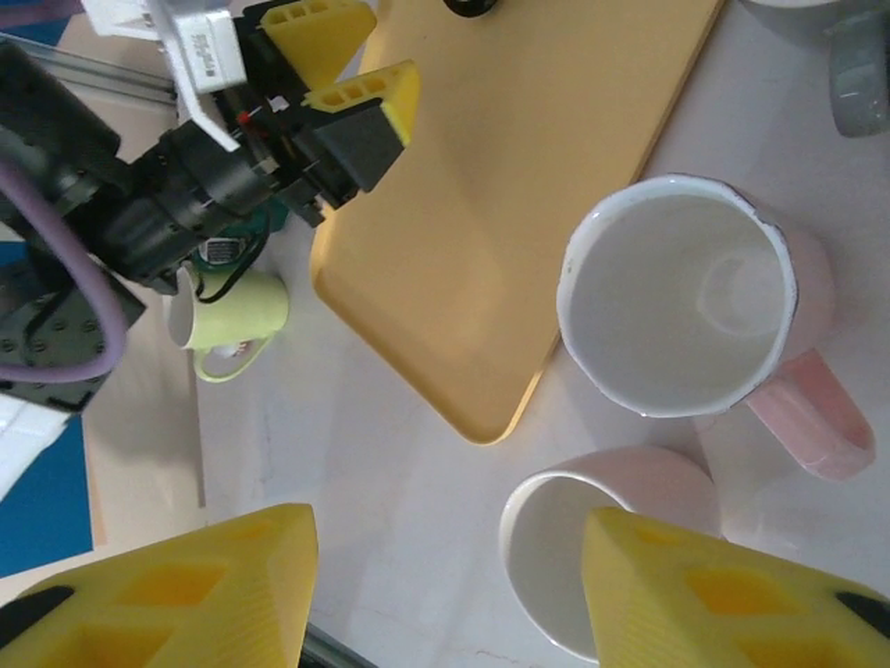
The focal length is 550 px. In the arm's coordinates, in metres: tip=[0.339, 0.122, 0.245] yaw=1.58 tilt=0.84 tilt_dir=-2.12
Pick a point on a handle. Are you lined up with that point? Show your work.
Handle: pixel (801, 404)
Going straight down, the gripper lands at: (699, 420)
Error right in the picture ≈ 0.026 m
Error up in the picture ≈ 0.008 m
Picture right, in the arm's axes = (cos(yaw), sin(yaw)) = (cos(1.58), sin(1.58)) = (-0.009, 1.000)
Picture up, in the arm's axes = (-sin(yaw), cos(yaw)) = (-1.000, -0.009)
Move = error right × picture right + error up × picture up = 0.026 × (-0.009, 1.000) + 0.008 × (-1.000, -0.009) = (-0.008, 0.026) m
Target = tip + move = (0.339, 0.122) + (-0.008, 0.026) = (0.331, 0.148) m
Length of the move = √((-0.008)² + 0.026²) = 0.027 m
Lined up (within 0.02 m)? 0.027 ≥ 0.02, so no
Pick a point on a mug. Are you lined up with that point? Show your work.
Mug: pixel (697, 302)
Going straight down, the gripper lands at: (699, 420)
Error right in the picture ≈ -0.040 m
Error up in the picture ≈ 0.039 m
Picture right, in the arm's axes = (cos(yaw), sin(yaw)) = (cos(1.58), sin(1.58)) = (-0.009, 1.000)
Picture up, in the arm's axes = (-sin(yaw), cos(yaw)) = (-1.000, -0.009)
Move = error right × picture right + error up × picture up = -0.040 × (-0.009, 1.000) + 0.039 × (-1.000, -0.009) = (-0.039, -0.040) m
Target = tip + move = (0.339, 0.122) + (-0.039, -0.040) = (0.300, 0.082) m
Length of the move = √((-0.039)² + (-0.040)²) = 0.056 m
Lined up (within 0.02 m)? 0.056 ≥ 0.02, so no
